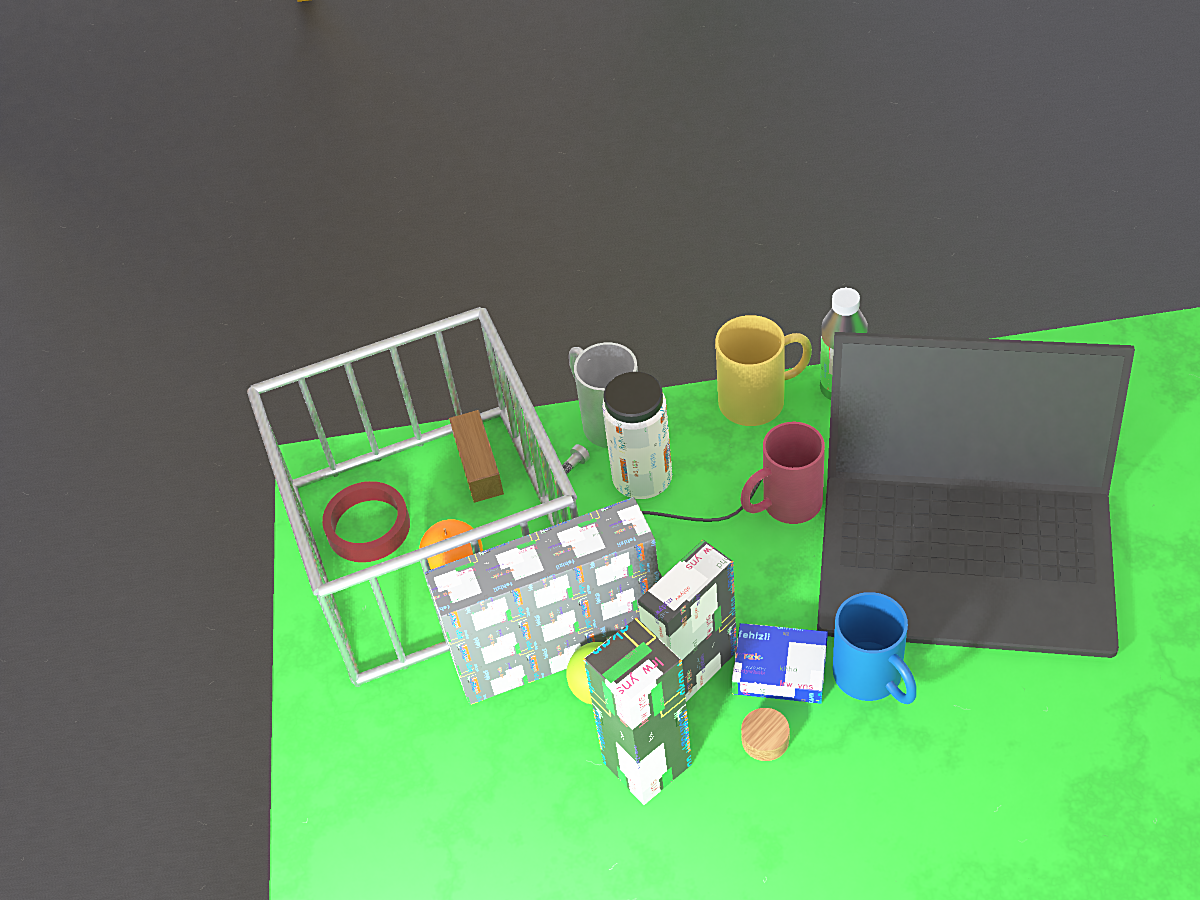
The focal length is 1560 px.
**The surface at (x=446, y=222) vs the mug @ (x=787, y=484): how much deeper into the scene is the first?**
1.51 metres.

**camera to the box @ (x=639, y=709) distance pls**
1.39 metres.

**Give me the range from the camera to the surface at (x=141, y=191).**
3.32 metres.

**What is the distance between the camera and the surface at (x=222, y=519)?**
2.75 metres.

**Say the depth of the surface at (x=878, y=590).**
1.65 metres.

**Along the viewing direction, how far away is the surface at (x=432, y=277)?**
3.08 metres.

**Where along the depth axis is the surface at (x=521, y=608), counting from the camera?**
1.52 metres.

**How far back from the lens is the surface at (x=551, y=614)?**
1.55 metres.

